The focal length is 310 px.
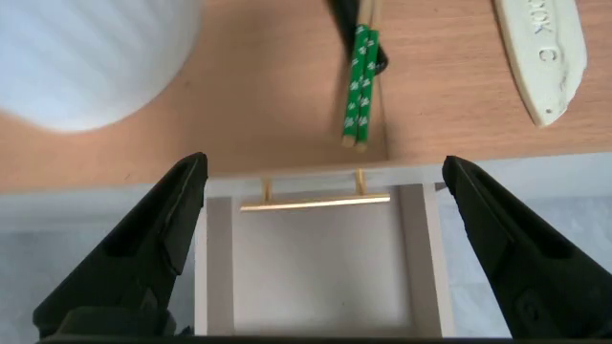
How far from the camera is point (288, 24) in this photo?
0.217 m

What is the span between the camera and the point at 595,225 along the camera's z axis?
891 mm

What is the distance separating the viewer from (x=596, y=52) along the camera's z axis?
7.98 inches

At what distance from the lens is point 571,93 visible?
0.185 meters

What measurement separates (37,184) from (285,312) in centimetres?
44.7

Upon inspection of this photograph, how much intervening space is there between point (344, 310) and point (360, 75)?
0.471 m

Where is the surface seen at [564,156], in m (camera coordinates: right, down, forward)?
(0.156, -0.009, 0.186)

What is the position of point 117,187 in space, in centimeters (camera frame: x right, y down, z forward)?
(-11.7, 1.1, 19.4)

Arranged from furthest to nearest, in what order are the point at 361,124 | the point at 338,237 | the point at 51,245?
the point at 51,245 → the point at 338,237 → the point at 361,124

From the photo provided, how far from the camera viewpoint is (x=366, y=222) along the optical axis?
22.00 inches

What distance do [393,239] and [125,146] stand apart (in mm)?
466

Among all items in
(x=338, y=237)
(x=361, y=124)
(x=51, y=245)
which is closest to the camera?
(x=361, y=124)

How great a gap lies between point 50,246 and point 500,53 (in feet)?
4.021

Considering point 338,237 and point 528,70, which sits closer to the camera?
point 528,70

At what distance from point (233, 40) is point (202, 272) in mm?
321

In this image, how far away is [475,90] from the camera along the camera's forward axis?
19.7 centimetres

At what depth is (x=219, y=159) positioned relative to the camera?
19.3 cm

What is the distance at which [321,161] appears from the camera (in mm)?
189

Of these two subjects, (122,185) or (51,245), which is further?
(51,245)

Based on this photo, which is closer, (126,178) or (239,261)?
(126,178)

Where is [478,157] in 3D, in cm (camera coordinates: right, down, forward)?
(10.4, -0.8, 18.7)

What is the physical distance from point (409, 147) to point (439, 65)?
0.062 m

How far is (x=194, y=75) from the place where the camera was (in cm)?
20.5
